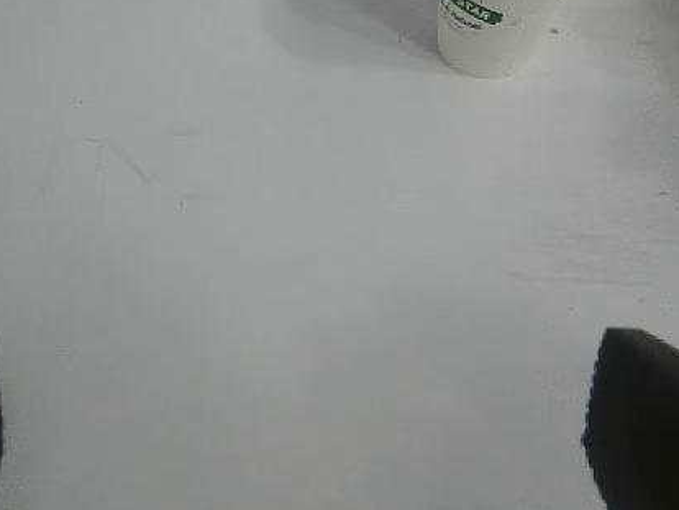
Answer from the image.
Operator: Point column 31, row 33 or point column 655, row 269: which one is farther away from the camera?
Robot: point column 31, row 33
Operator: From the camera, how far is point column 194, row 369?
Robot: 38.0cm
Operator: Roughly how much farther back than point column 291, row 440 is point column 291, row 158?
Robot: 8.3cm
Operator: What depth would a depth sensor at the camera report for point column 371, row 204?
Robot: 43.2cm
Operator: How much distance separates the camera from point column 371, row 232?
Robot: 42.2cm
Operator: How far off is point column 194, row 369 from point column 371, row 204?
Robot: 12.3cm
